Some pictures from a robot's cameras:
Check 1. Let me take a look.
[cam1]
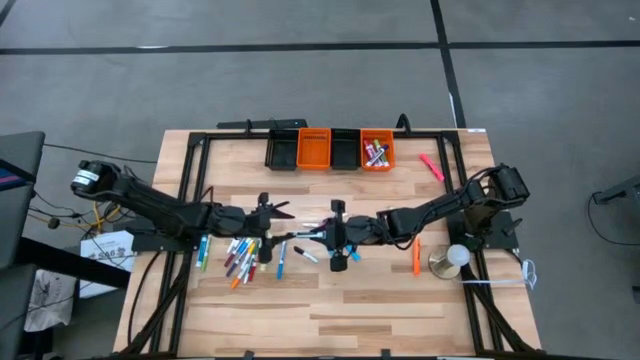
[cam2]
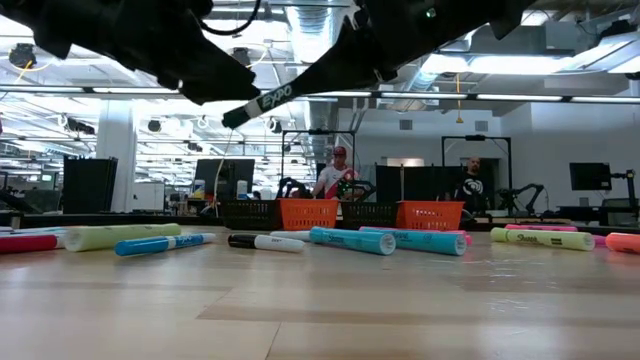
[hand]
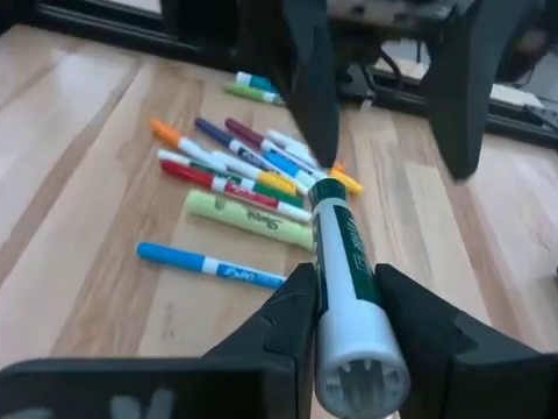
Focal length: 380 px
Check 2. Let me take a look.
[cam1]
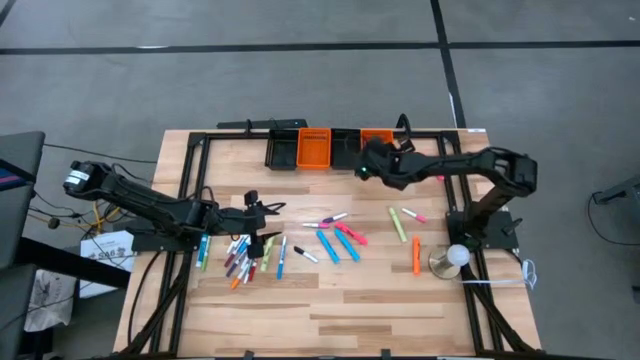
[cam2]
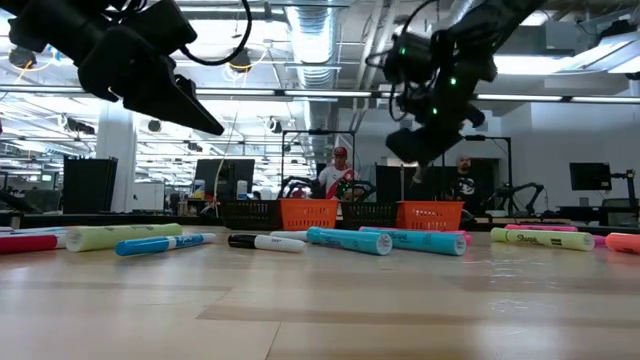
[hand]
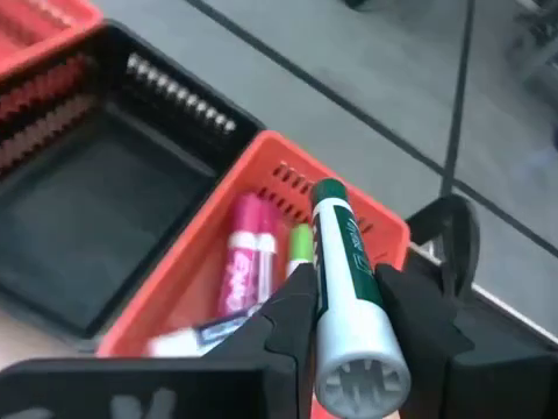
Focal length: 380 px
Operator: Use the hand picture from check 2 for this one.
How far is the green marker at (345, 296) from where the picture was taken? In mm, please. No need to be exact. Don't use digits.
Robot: eighty-four millimetres
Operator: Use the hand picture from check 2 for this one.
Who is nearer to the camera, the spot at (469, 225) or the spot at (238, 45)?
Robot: the spot at (469, 225)
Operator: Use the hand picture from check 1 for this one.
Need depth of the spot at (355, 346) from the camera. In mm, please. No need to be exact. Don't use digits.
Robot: seventy millimetres
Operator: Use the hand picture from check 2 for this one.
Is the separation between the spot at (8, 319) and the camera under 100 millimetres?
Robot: nope
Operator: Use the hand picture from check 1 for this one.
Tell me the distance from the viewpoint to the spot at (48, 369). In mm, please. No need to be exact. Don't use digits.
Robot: thirty-seven millimetres
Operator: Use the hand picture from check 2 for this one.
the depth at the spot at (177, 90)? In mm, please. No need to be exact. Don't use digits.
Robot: two hundred thirty-nine millimetres
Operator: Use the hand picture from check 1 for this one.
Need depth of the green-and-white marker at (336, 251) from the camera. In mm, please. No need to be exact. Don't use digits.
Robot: one hundred three millimetres
